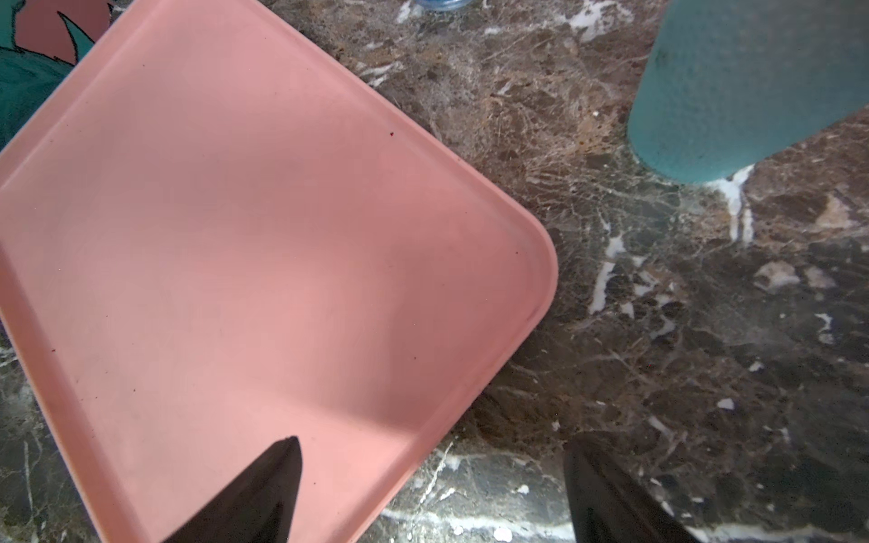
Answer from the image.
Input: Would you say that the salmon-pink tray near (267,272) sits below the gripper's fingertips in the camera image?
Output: no
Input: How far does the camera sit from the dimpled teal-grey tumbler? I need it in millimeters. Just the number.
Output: 92
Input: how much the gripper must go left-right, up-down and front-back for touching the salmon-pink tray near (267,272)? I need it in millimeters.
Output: left 99, up 7 and forward 111
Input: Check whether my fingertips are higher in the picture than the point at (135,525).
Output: yes
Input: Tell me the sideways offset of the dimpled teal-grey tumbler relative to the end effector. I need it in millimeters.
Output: right 100
